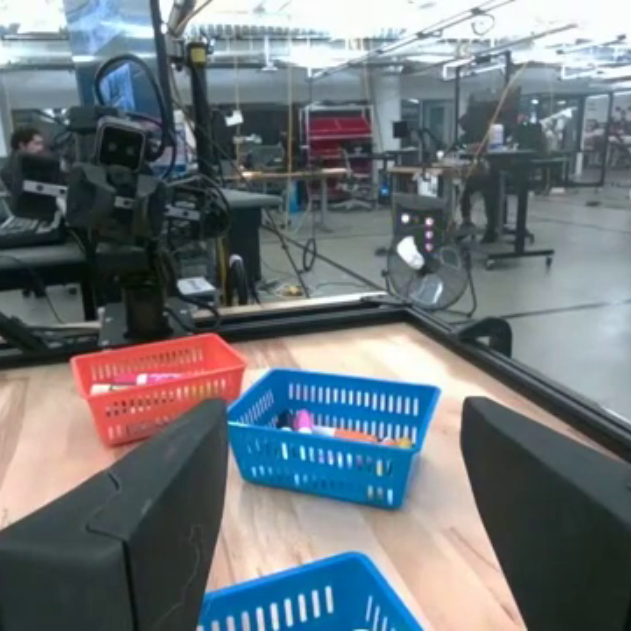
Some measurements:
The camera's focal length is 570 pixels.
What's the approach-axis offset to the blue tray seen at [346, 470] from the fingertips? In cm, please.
Around 24.2 centimetres.
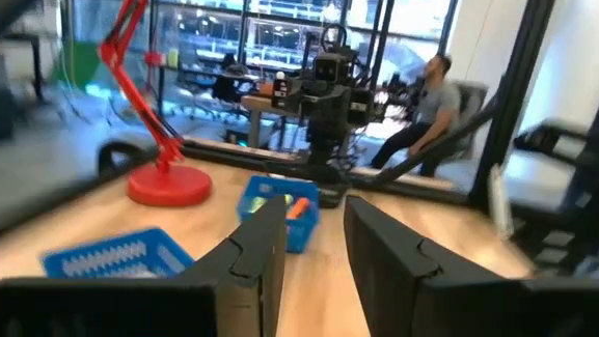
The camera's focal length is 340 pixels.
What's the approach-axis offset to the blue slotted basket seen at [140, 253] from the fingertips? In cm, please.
Around 20.7 centimetres.
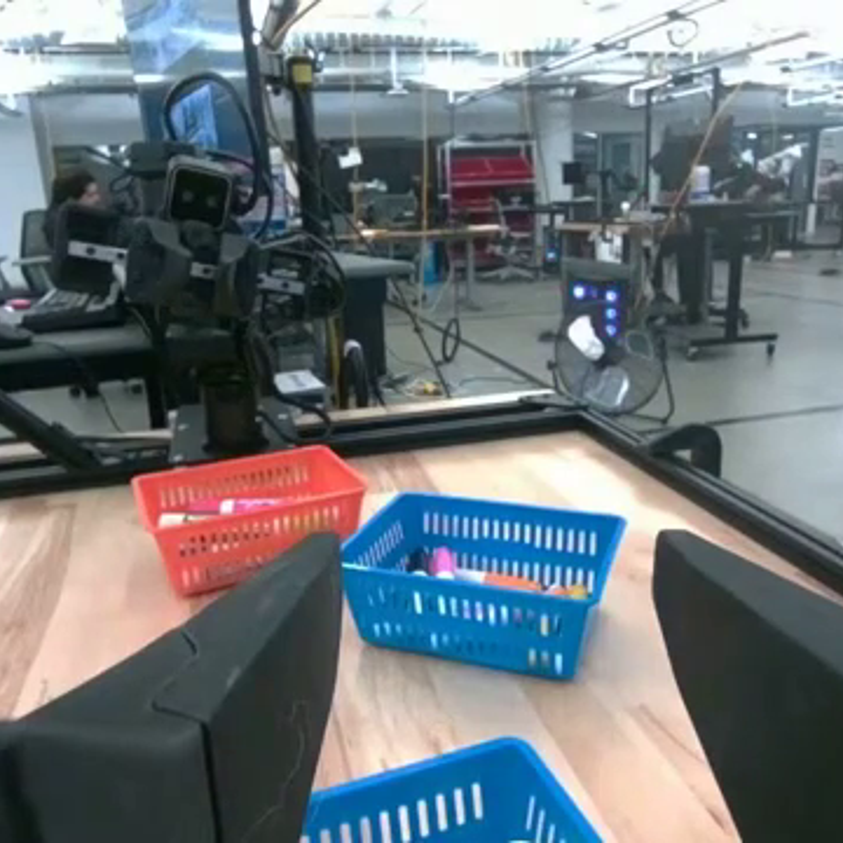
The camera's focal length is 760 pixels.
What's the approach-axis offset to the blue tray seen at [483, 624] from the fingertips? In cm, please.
Around 24.5 centimetres.
